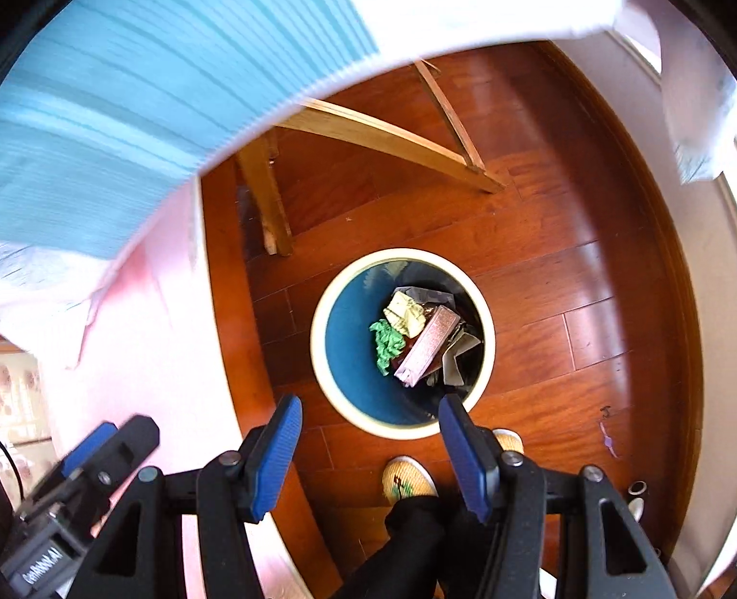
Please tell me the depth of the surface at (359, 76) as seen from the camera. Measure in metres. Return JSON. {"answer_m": 0.097}
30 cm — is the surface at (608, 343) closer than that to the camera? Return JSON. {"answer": false}
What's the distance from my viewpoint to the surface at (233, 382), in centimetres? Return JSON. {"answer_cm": 45.2}
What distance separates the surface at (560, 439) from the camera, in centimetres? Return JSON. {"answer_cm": 46.7}
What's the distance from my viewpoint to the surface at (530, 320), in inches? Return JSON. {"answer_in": 20.2}
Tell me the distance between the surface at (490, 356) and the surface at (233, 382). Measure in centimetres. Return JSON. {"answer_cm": 40.5}
